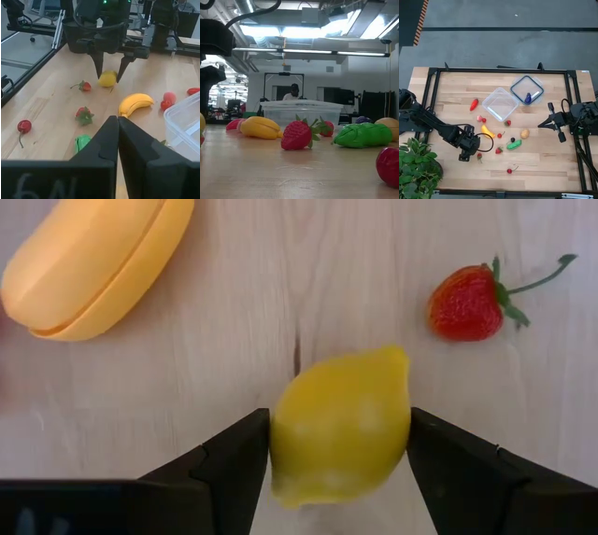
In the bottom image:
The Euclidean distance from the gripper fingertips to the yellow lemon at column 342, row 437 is 23 millimeters.
